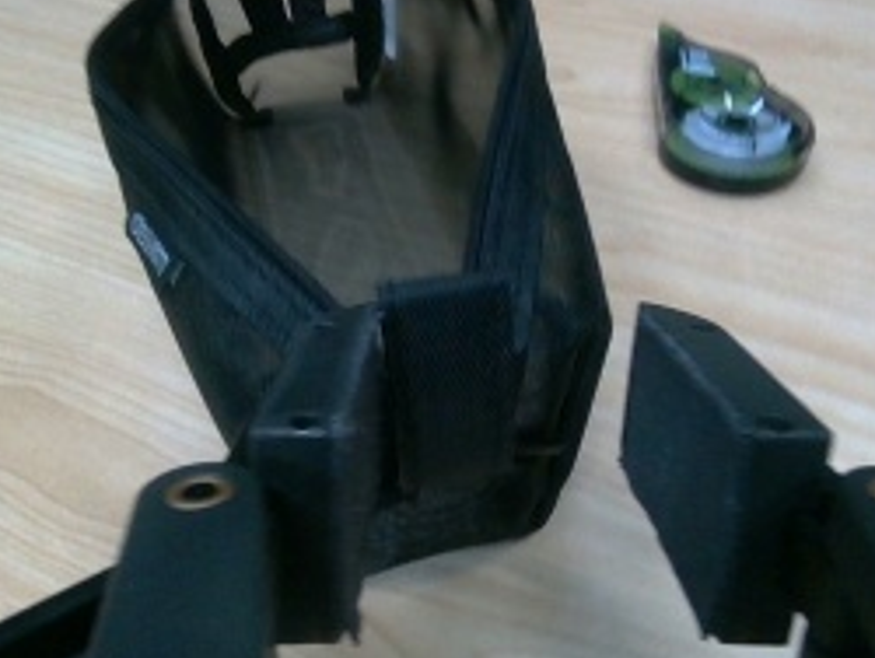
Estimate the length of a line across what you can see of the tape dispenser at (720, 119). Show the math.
Physical span ≈ 5.3 cm
Edges: (660, 95), (802, 154)
Apparent span = √((802 - 660)² + (154 - 95)²) = 154 px
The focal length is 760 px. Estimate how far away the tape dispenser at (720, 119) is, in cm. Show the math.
Distance from the camera = focal length × physical span / apparent span = 760 × 5.3 / 154 = 26.2 cm
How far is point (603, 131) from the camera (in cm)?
27.6
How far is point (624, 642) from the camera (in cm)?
15.3
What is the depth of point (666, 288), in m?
0.220
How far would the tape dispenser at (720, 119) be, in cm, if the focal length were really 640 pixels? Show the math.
Distance from the camera = focal length × physical span / apparent span = 640 × 5.3 / 154 = 22.0 cm
